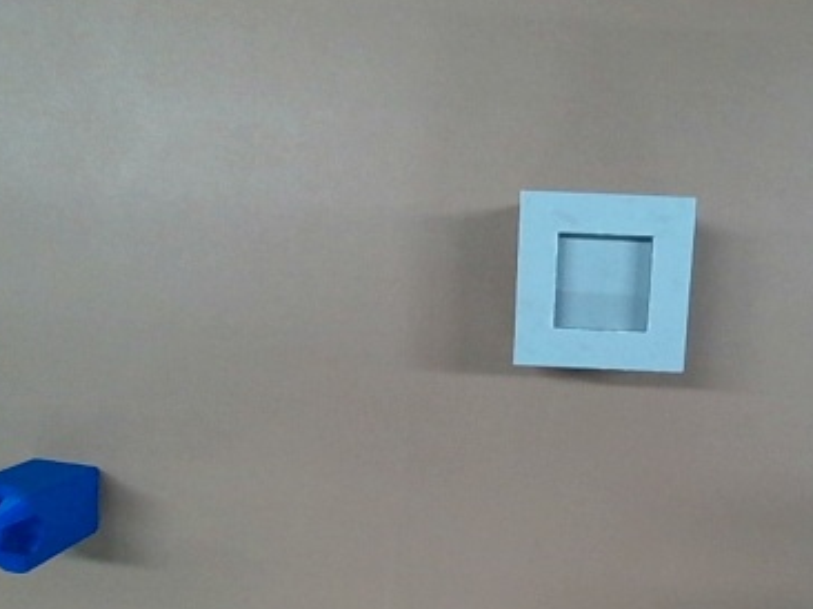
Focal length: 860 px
Question: Would turning the camera to the left make the cube at x=605, y=283 drift toward the edge of the frame?
Answer: yes

Question: Would a gripper moving from the cube at x=605, y=283 to the block at x=23, y=514 need to go leftward in the frame?
Answer: yes

Question: Which side should I shove the block at x=23, y=514 from, right or left, so it slides out of the frame across the closer side edge?
Answer: right

